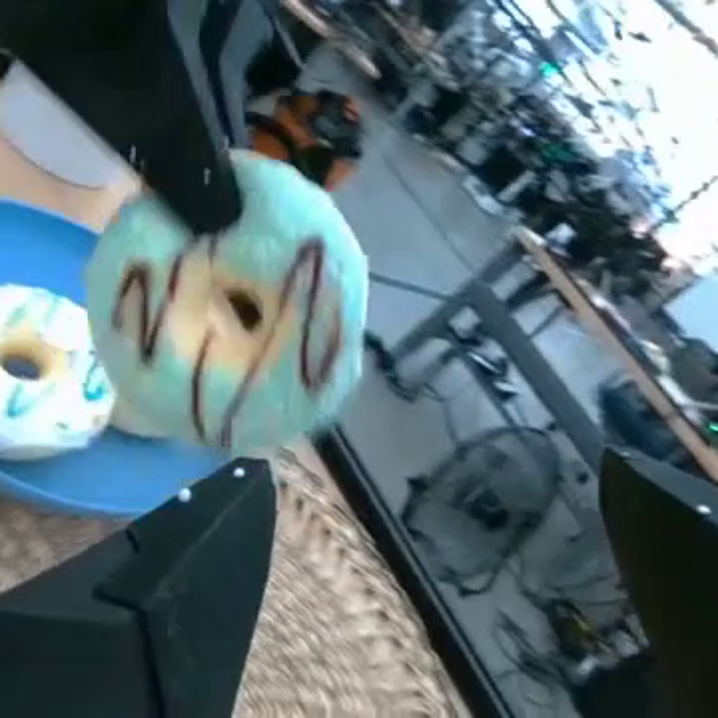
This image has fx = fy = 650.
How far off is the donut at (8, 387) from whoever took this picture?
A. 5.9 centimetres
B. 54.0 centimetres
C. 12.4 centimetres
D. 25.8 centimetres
D
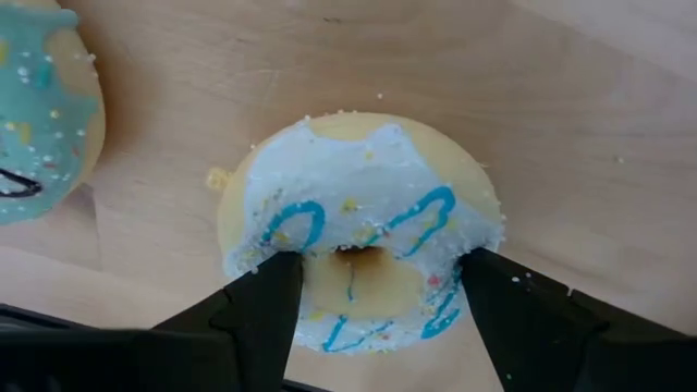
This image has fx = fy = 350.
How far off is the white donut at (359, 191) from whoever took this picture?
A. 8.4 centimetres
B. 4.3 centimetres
A
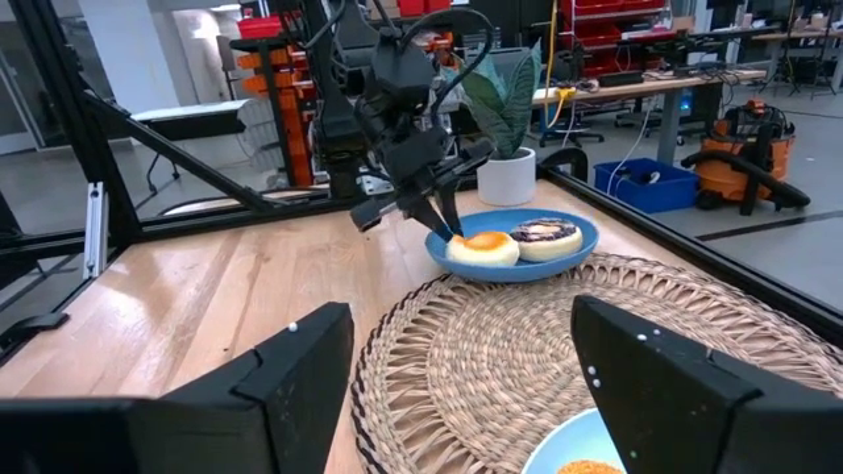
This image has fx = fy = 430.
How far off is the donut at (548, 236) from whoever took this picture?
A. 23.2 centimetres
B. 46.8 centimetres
B
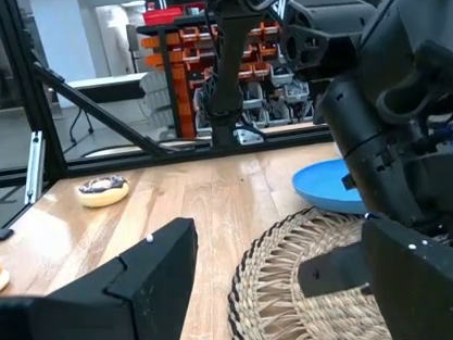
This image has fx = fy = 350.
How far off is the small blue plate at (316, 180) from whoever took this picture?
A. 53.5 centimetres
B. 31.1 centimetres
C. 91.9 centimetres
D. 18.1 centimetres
A
